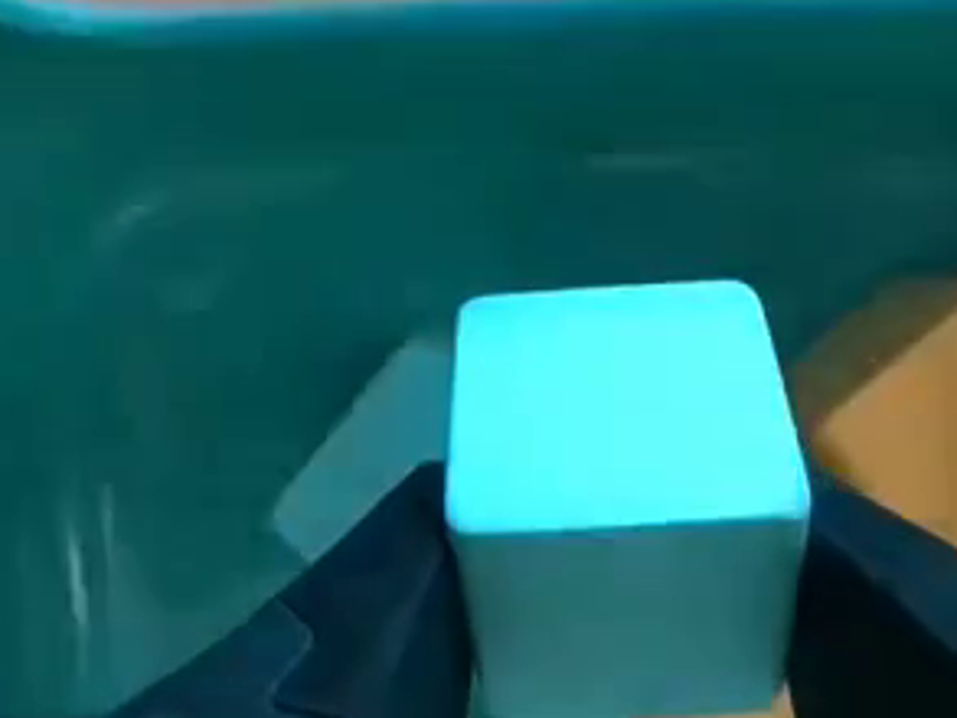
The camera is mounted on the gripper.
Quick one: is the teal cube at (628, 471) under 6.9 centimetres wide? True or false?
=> true
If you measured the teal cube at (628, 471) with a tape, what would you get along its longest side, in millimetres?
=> 41 millimetres
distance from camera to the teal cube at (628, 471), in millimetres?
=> 87 millimetres
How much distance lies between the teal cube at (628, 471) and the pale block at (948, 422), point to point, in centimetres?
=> 6.9 centimetres
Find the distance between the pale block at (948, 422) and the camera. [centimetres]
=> 13.9 centimetres
